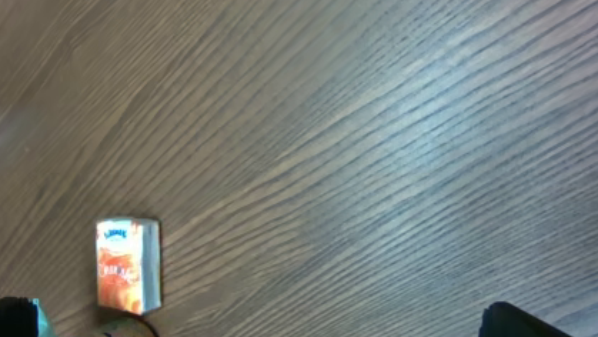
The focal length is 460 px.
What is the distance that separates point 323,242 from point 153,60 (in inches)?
8.20

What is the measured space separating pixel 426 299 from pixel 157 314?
0.752ft

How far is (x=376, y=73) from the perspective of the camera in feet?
1.009

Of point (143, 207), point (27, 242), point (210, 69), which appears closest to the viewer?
point (210, 69)

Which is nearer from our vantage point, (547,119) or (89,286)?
(547,119)

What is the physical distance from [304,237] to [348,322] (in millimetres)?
65

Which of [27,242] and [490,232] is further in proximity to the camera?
[27,242]

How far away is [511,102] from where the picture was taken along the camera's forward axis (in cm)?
27.7

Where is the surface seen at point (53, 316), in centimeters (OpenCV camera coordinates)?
(-25.2, 15.2, 45.8)

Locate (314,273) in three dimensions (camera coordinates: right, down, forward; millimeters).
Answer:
(10, 74, 335)

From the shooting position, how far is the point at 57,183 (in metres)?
0.444

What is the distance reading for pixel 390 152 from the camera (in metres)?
0.308

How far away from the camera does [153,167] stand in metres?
0.391

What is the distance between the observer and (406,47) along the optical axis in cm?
29.9

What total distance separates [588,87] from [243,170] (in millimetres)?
224

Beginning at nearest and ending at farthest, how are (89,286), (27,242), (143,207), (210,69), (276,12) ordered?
(276,12) → (210,69) → (143,207) → (89,286) → (27,242)

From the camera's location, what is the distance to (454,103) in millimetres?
290

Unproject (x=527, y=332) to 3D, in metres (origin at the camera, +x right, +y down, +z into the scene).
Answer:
(0.039, 0.028, 0.084)

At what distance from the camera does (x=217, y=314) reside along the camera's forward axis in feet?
1.222

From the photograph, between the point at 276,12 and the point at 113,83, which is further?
the point at 113,83

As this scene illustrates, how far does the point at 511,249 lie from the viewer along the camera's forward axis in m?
0.283

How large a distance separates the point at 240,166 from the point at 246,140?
0.020 m

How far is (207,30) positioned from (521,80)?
0.225 meters
